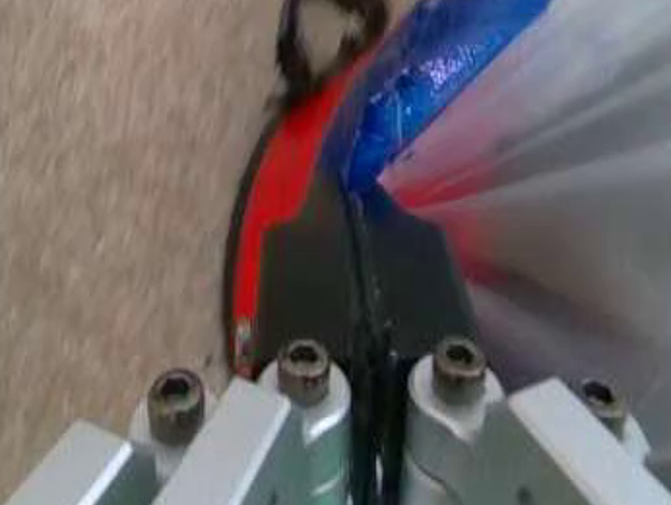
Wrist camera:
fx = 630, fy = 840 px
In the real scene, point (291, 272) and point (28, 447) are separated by 172 mm, point to point.
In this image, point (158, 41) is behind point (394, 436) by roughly 160 mm.
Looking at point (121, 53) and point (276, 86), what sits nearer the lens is point (121, 53).
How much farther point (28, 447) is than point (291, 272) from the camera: 122 mm.
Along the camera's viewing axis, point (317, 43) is 296 mm out.
